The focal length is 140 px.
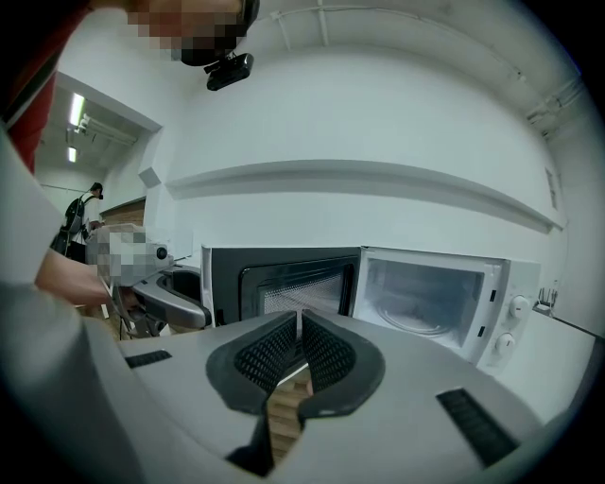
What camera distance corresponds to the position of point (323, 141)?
0.76m

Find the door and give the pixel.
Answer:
(284,284)

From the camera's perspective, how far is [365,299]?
375mm

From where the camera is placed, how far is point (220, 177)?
1033 mm

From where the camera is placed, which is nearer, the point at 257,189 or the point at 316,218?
the point at 316,218

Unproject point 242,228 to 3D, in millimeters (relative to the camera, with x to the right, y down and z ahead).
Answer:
(-443, -83, 1033)

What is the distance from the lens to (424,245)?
772mm

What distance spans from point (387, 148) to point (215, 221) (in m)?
1.35

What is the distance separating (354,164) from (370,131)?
24.2 cm

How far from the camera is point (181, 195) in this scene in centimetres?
119.5

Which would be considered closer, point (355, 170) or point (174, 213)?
point (355, 170)

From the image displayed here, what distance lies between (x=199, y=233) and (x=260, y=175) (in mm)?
758

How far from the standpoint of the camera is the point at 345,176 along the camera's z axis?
0.88 meters

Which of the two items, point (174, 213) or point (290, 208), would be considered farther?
point (174, 213)

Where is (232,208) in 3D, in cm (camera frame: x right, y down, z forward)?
(-54.6, -24.4, 105.4)

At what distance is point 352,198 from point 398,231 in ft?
1.20

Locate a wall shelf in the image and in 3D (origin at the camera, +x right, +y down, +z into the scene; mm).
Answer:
[358,180], at (377, -388, 860)

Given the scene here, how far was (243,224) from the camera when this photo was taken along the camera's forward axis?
103.2 cm

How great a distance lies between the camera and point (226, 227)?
1.07 metres
